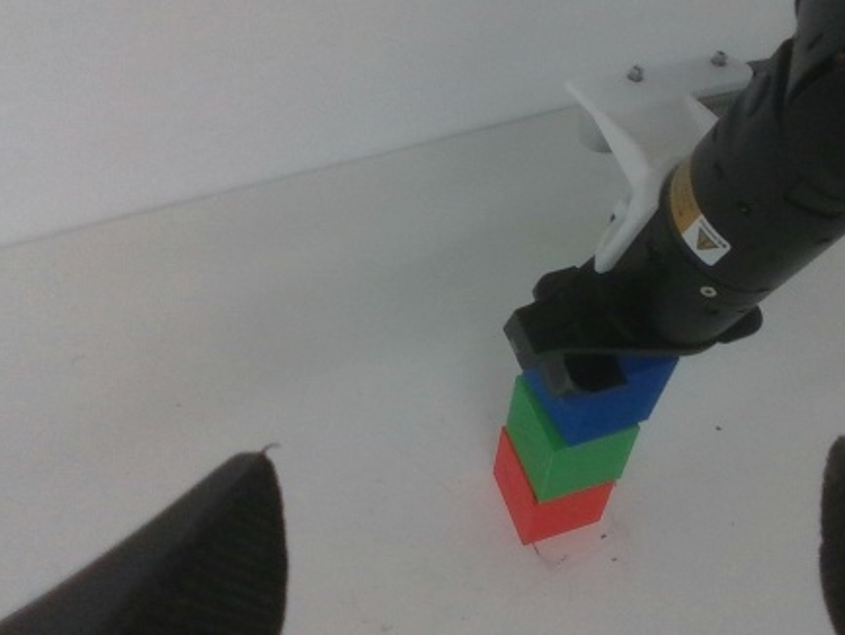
For alignment with the white bracket at (x=631, y=135), would you move the gripper left or right?
right

How much up or down, in tool terms, separates the jaws' aim from the white bracket at (x=631, y=135)? In mm, please.
up 7 mm

Would a 100 mm advance of the TCP along its approach vector fall short of the white bracket at (x=631, y=135)?
yes

